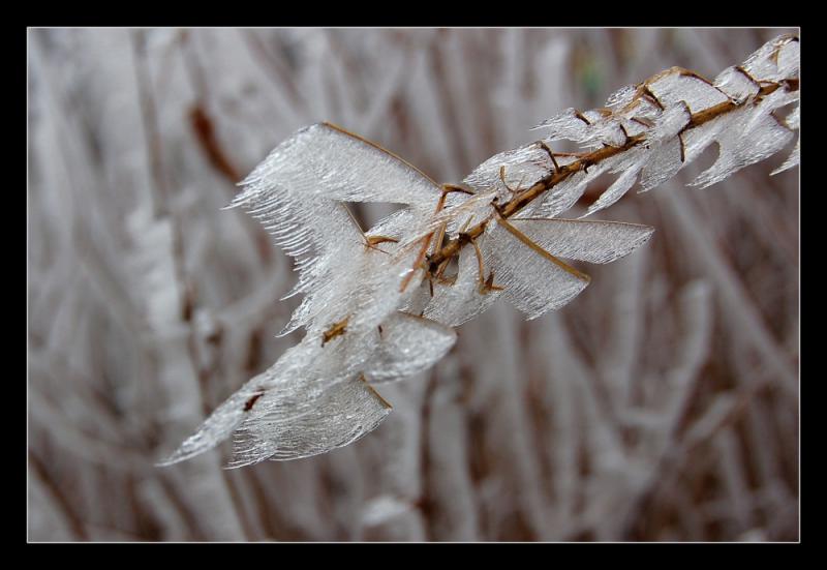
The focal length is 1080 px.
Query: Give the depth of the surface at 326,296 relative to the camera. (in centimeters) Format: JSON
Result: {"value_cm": 19.8}
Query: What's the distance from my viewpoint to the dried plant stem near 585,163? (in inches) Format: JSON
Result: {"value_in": 8.3}
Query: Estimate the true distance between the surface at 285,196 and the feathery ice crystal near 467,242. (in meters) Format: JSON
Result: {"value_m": 0.035}
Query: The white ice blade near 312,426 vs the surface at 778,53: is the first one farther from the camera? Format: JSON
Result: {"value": false}
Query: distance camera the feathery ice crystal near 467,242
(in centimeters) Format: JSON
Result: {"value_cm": 20.0}
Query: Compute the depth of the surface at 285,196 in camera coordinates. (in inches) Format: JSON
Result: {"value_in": 8.0}
